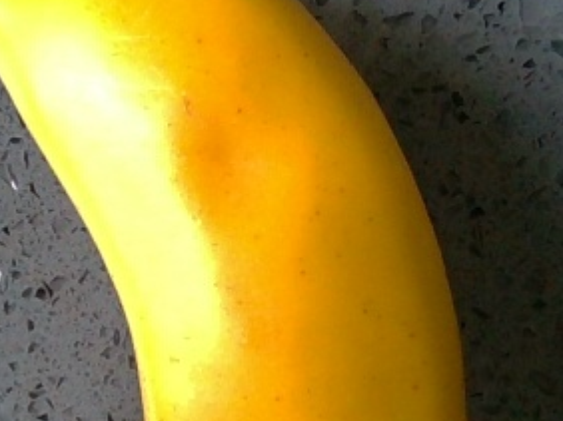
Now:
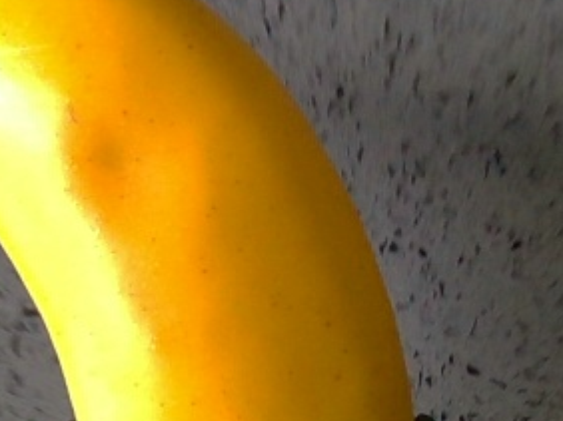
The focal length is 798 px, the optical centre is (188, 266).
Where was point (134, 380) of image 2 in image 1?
moved
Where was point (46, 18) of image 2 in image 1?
moved
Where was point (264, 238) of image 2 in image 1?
moved
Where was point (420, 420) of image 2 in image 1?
on the gripper
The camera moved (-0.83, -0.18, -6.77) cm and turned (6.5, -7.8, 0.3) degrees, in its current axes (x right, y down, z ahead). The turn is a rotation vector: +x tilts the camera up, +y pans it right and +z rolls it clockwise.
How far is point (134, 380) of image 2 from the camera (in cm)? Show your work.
Same point in image 1: it moved, so can't triangulate
Depth: about 8.0 cm
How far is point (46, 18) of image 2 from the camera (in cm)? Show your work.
Same point in image 1: it moved, so can't triangulate
Depth: about 8.0 cm
